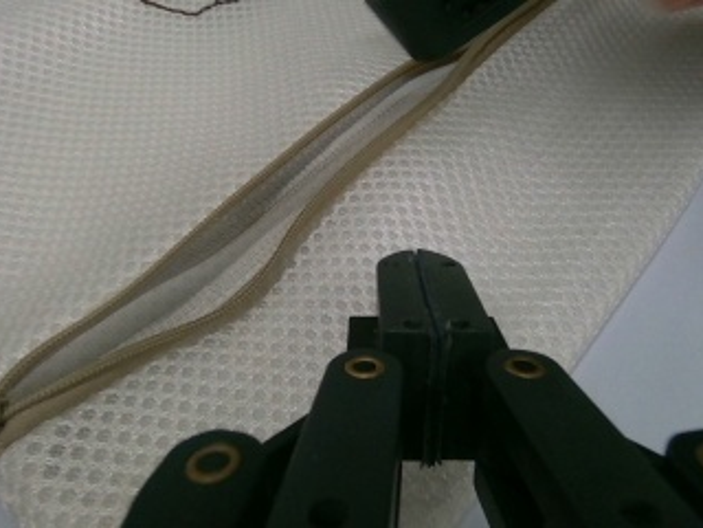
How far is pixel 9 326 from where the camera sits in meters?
0.118

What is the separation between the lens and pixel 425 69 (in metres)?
0.161

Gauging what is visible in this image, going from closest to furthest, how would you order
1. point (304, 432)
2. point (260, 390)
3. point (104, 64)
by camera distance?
point (304, 432)
point (260, 390)
point (104, 64)

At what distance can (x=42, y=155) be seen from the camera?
0.490 feet

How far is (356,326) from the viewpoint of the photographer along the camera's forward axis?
90 mm

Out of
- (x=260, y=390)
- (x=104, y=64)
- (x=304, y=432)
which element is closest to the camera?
(x=304, y=432)

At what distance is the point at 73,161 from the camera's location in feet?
0.485

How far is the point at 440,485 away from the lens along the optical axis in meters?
0.086

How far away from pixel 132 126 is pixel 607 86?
0.163m

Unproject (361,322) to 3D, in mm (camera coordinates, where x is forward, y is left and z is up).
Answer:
(91, -2, -11)

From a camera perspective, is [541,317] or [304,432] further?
[541,317]

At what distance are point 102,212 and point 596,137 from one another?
0.156 metres

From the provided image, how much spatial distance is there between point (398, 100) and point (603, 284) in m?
0.085

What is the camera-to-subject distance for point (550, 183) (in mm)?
147

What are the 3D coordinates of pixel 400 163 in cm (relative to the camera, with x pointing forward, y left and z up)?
(14.3, -1.5, 3.0)

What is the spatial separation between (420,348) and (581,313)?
0.229 feet

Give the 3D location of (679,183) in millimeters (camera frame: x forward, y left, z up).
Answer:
(147, -104, 25)

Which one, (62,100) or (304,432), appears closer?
(304,432)

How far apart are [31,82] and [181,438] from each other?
0.142 m

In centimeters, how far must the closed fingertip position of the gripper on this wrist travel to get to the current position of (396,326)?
3.3

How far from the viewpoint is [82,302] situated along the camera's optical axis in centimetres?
11.9

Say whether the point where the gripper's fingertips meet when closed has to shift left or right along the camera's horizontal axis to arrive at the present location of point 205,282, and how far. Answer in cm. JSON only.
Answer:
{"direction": "left", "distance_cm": 5.1}

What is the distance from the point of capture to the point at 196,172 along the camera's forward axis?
142 millimetres

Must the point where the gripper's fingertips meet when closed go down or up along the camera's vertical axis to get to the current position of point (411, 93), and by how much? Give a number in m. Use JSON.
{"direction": "up", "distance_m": 0.064}

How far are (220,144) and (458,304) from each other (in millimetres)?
98

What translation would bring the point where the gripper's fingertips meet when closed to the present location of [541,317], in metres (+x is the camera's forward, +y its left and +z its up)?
(0.011, -0.037, -0.007)
